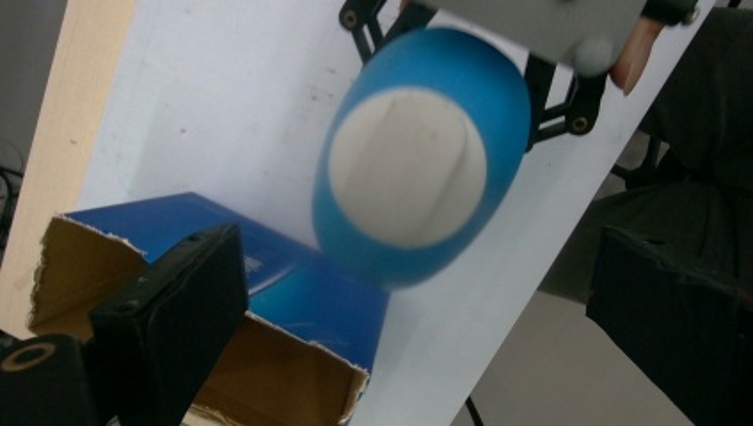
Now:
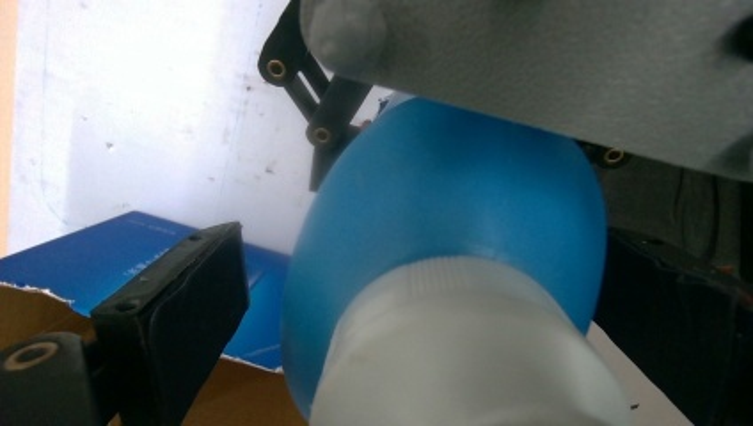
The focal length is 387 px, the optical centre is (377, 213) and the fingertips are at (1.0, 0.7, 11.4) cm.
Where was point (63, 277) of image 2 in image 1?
[136, 232]
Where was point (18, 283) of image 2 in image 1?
[103, 230]
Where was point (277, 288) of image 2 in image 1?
[310, 279]
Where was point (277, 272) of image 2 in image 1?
[309, 264]
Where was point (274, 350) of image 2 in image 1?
[310, 327]
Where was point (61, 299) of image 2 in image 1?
[136, 249]
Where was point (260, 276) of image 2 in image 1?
[292, 268]
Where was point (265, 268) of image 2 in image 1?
[299, 261]
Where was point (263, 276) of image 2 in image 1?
[296, 268]
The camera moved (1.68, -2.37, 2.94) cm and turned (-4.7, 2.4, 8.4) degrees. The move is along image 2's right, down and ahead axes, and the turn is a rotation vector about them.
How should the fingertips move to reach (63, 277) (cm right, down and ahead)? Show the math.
Same point in image 1: (136, 232)
Lens distortion: small
Corrected for the turn = (136, 232) rotated by (4.7, -2.4, -8.4) degrees = (117, 237)
Disparity in x = 117 − 63 = 54 px
Pixels from centre = 117 − 377 = -260 px
Depth = (focal length × move right − pixels from centre × move ahead) ÷ disparity = (387 × 1.68 − (-260) × 2.94) ÷ 54 = (650.16 − (-764.4)) ÷ 54 = 1414.56 ÷ 54 = 26.2 cm
Right of the camera ≈ -21.5 cm
Down from the camera ≈ 4.4 cm
From the fingertips = (right, down, depth) − fingertips = (-21.5, 4.4, 26.2) − (1.0, 0.7, 11.4) = (-22.5, 3.7, 14.8) cm
Between the fingers? no
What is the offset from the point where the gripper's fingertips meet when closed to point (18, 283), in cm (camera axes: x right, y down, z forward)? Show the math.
Same point in image 1: (103, 230)
Lens distortion: small
Corrected for the turn = (103, 230) rotated by (4.7, -2.4, -8.4) degrees = (83, 241)
Disparity in x = 83 − 18 = 65 px
Pixels from centre = 83 − 377 = -294 px
Depth = (focal length × move right − pixels from centre × move ahead) ÷ disparity = (387 × 1.68 − (-294) × 2.94) ÷ 65 = (650.16 − (-864.36)) ÷ 65 = 1514.52 ÷ 65 = 23.3 cm
Right of the camera ≈ -21.8 cm
Down from the camera ≈ 4.2 cm
From the fingertips = (right, down, depth) − fingertips = (-21.8, 4.2, 23.3) − (1.0, 0.7, 11.4) = (-22.8, 3.5, 11.9) cm
Between the fingers? no
